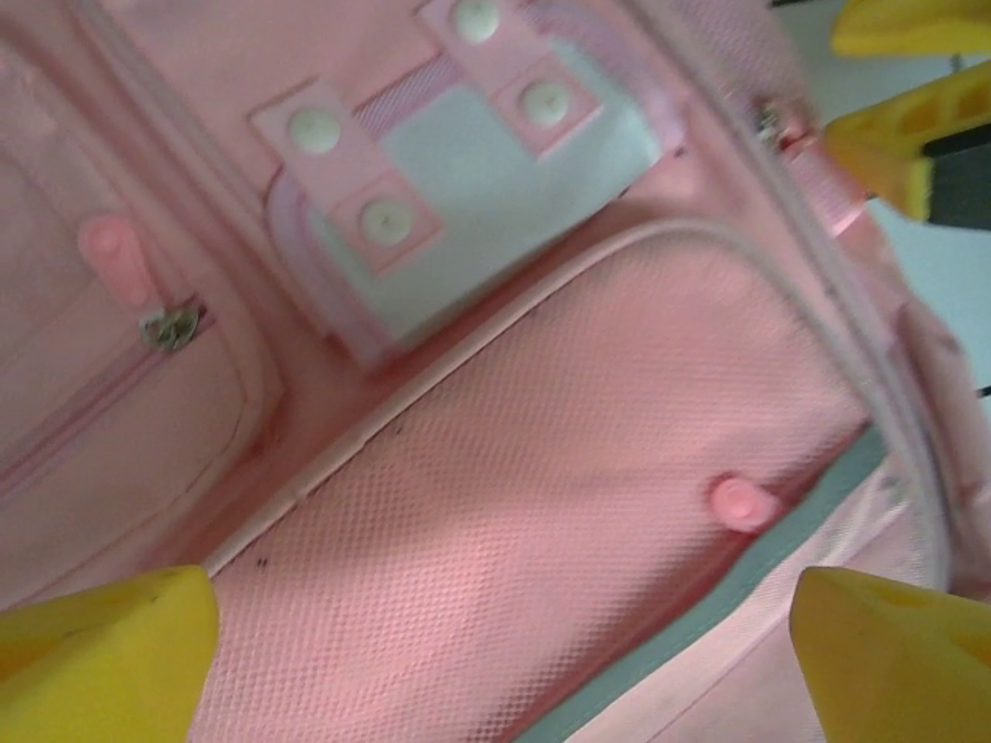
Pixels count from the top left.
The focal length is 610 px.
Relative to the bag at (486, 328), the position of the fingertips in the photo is lower.
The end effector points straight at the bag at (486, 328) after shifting 0.1 inches to the left and 0.5 inches up.
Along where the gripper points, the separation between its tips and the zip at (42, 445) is 2.8 inches.
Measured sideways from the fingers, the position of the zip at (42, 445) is 4.9 inches to the left.
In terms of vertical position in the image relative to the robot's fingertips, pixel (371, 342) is further up.
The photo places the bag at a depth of 6.3 inches.
